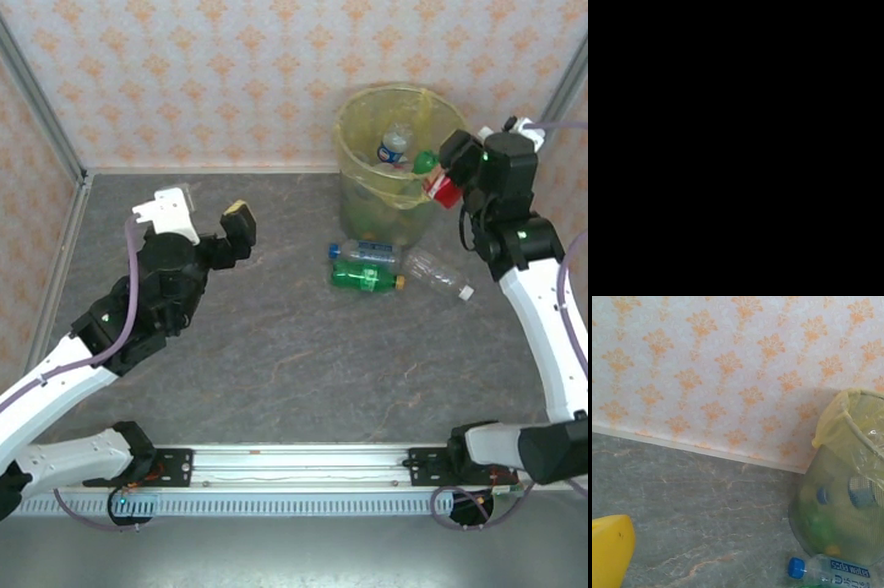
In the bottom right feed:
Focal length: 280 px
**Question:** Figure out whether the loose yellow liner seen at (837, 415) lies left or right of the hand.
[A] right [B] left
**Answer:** A

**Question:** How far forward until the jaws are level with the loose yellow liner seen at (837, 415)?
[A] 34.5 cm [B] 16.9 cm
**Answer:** A

